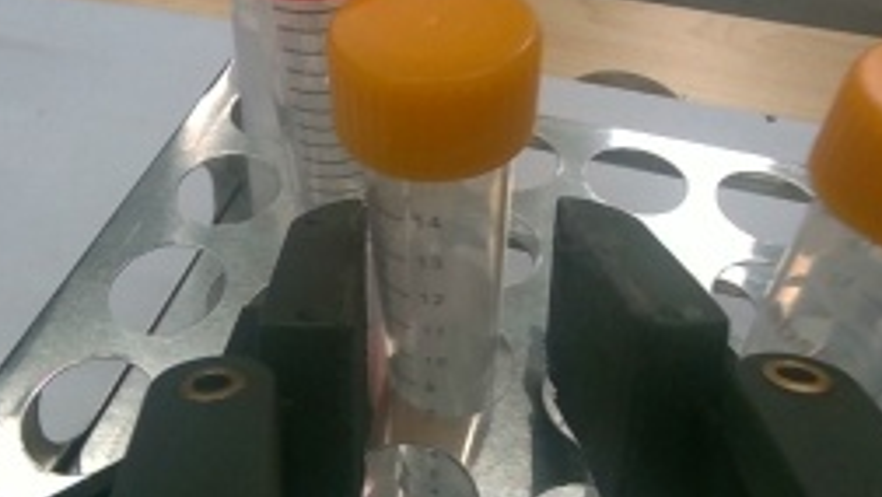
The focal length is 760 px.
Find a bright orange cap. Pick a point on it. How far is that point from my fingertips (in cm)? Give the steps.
Where the fingertips would meet: at (465, 331), depth ≈ 11.2 cm
Bright orange cap: at (435, 36), depth ≈ 7.1 cm
Ahead = object depth - fingertip depth = 7.1 - 11.2 = -4.1 cm
Right of the fingertips ≈ -0.6 cm
Down from the fingertips ≈ -3.0 cm
Straight-line distance = sqrt(ahead^2 + right^2 + down^2) = sqrt((-4.1)^2 + (-0.6)^2 + (-3.0)^2) = 5.1 cm
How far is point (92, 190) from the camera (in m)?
0.241
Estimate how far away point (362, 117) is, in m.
0.072
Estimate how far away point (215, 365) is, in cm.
7.3
